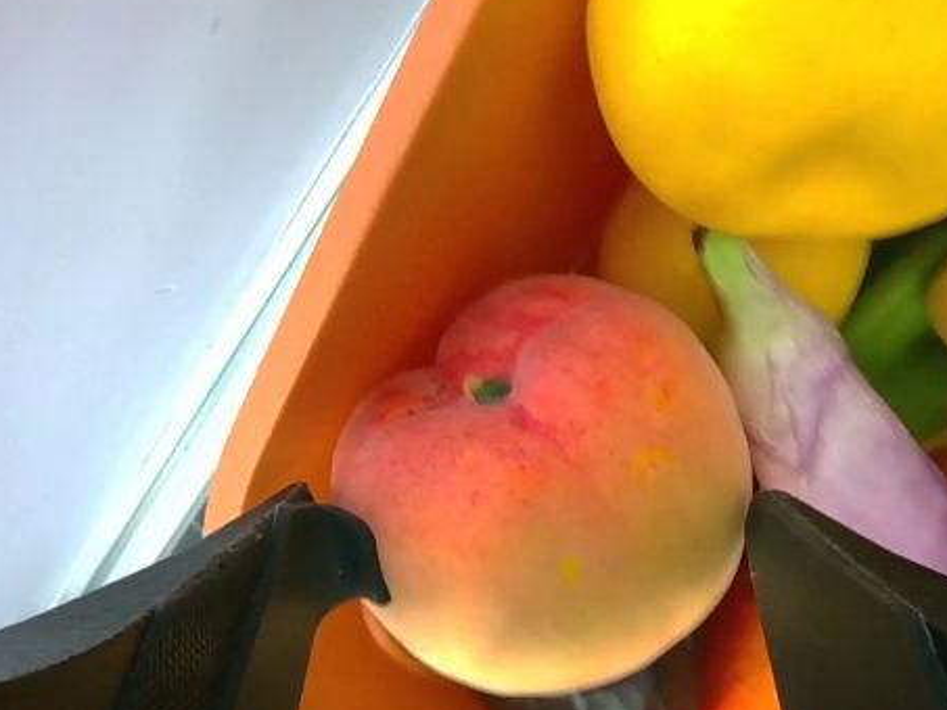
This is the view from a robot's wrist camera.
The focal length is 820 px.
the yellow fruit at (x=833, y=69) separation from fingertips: 3.4 in
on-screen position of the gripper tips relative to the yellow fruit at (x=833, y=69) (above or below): below
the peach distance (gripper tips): 0.7 in
